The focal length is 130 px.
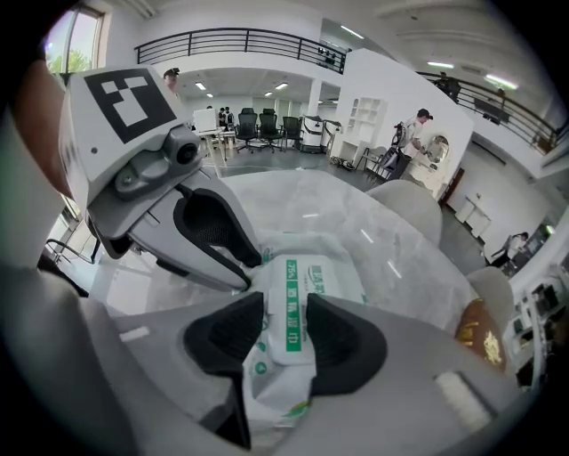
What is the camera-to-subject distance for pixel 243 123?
2.897m

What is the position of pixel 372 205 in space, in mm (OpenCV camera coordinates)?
(247, -61, 335)

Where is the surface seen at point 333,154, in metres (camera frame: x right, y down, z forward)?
(1.445, -2.152, 3.564)

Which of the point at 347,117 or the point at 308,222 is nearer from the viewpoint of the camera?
the point at 308,222

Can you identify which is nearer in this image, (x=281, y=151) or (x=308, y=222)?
(x=308, y=222)

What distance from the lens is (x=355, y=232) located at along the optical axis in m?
0.244

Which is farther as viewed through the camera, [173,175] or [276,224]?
[276,224]

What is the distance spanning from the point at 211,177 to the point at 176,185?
0.039 m

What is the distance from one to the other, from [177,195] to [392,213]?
18.01 inches

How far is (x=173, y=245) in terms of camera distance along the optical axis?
0.077 meters

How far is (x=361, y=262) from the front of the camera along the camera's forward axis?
196 mm

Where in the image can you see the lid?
(298,303)

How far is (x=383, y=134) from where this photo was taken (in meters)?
2.443

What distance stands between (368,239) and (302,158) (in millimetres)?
3540

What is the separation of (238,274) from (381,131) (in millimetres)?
4147

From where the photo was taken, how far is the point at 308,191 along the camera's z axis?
341mm

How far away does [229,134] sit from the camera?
3249 mm

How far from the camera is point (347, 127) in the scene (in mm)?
3257
